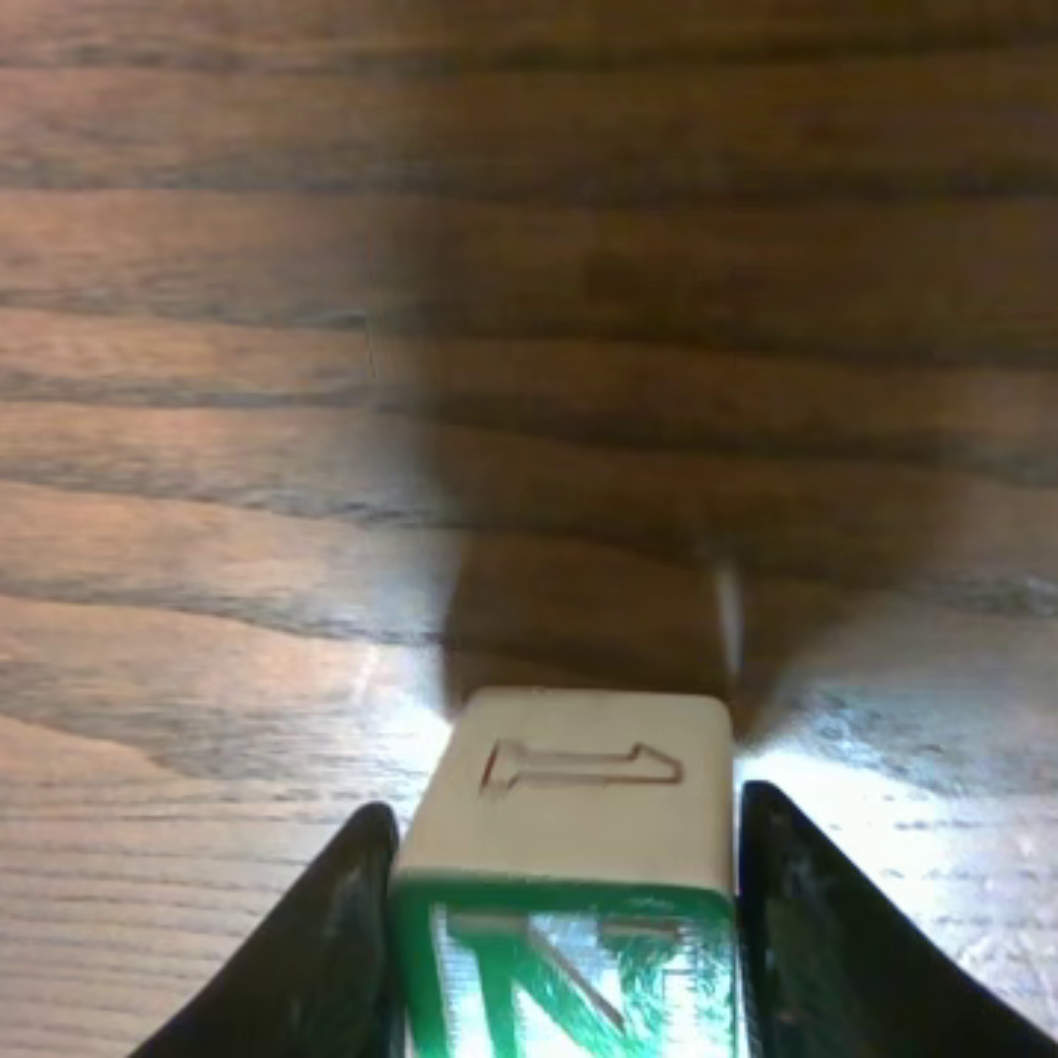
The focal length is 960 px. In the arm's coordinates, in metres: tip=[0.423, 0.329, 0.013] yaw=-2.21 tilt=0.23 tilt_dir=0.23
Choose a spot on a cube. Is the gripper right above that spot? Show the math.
Cube: at (565, 935)
Spot straight below the gripper: (543, 879)
Error right in the image ≈ 0.004 m
Error up in the image ≈ 0.006 m, ignoring height (the point only appears below the landing spot because of the viewpoint)
Image right, in the arm's axes = (cos(yaw), sin(yaw)) = (cos(-2.21), sin(-2.21)) = (-0.597, -0.803)
Image up, in the arm's axes = (-sin(yaw), cos(yaw)) = (0.803, -0.597)
Move = error right · image right + error up · image up = 0.004 · (-0.597, -0.803) + 0.006 · (0.803, -0.597) = (0.002, -0.007) m
New position = tip + move = (0.423, 0.329) + (0.002, -0.007) = (0.425, 0.322) m
Distance to move = √(0.002² + (-0.007)²) = 0.007 m
Lined up (within 0.02 m)? 0.007 < 0.02, so yes
